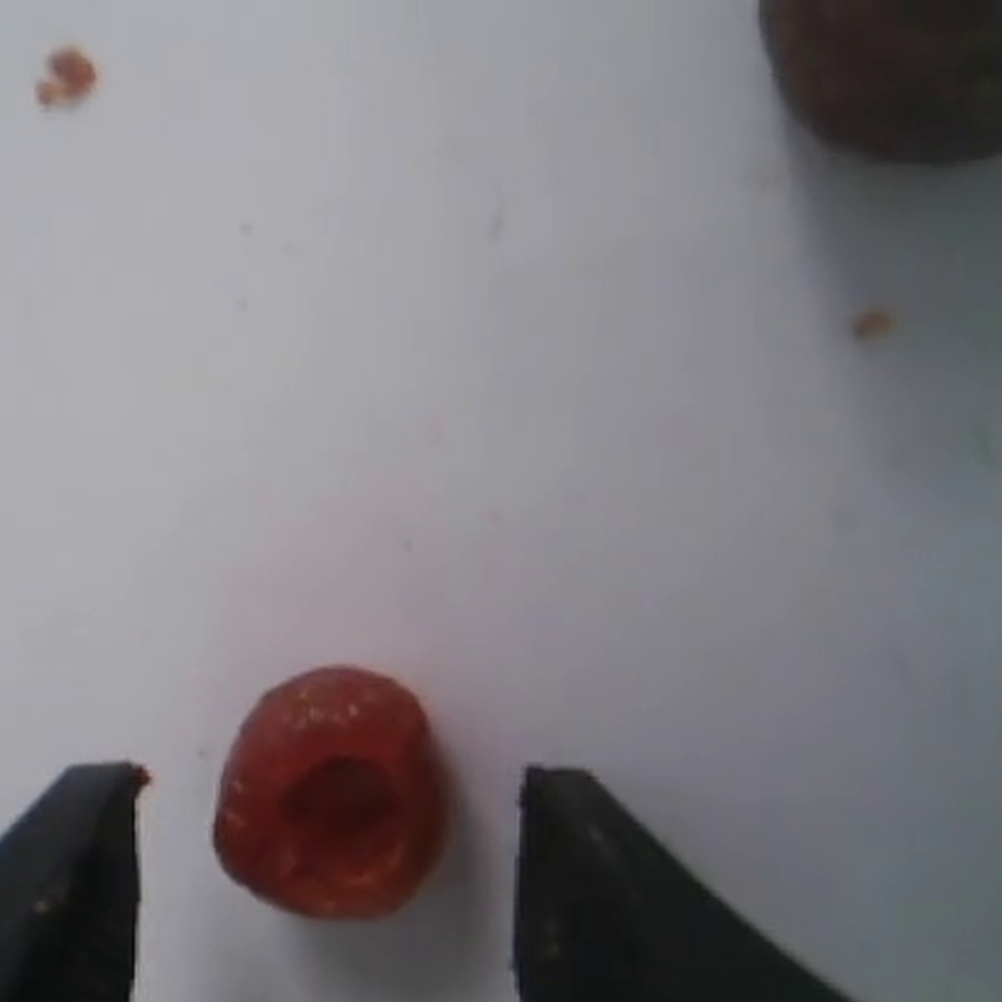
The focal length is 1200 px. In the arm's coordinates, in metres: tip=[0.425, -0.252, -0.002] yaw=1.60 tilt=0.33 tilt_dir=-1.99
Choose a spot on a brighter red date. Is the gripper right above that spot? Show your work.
Brighter red date: at (331, 792)
Going straight down, the gripper lands at: (342, 851)
Offset right in the image ≈ -0.002 m
Offset up in the image ≈ 0.005 m
Image right, in the arm's axes = (cos(yaw), sin(yaw)) = (cos(1.60), sin(1.60)) = (-0.029, 1.000)
Image up, in the arm's axes = (-sin(yaw), cos(yaw)) = (-1.000, -0.029)
Move = offset right × image right + offset up × image up = -0.002 × (-0.029, 1.000) + 0.005 × (-1.000, -0.029) = (-0.005, -0.002) m
Goal = tip + move = (0.425, -0.252) + (-0.005, -0.002) = (0.420, -0.254) m
Length of the move = √((-0.005)² + (-0.002)²) = 0.005 m
Lined up (within 0.02 m)? 0.005 < 0.02, so yes
